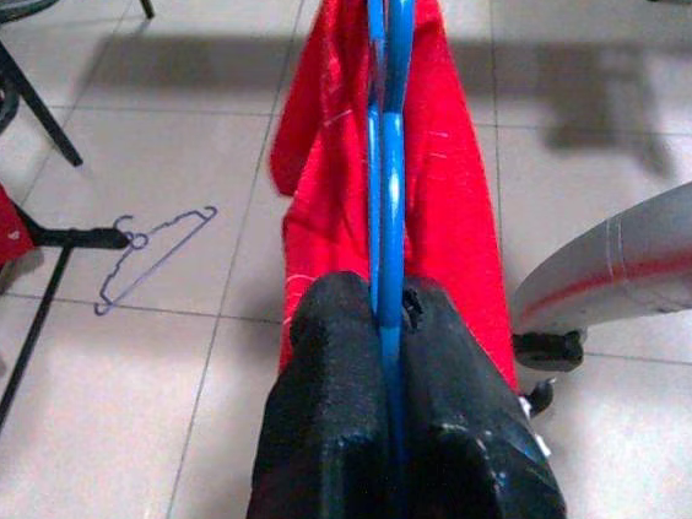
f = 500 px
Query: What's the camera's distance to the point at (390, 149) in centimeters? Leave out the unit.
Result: 8.5
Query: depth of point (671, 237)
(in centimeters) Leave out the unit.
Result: 39.4
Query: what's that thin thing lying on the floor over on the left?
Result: it's a clothes hanger.
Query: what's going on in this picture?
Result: a gripper with black fingertips is over a pale tiled floor, with red cloth and a blue hanger-like object in the middle, and a thin hanger lying on the floor to the left.
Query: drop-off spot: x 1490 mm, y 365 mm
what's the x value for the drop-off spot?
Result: the x value is 1490 mm.
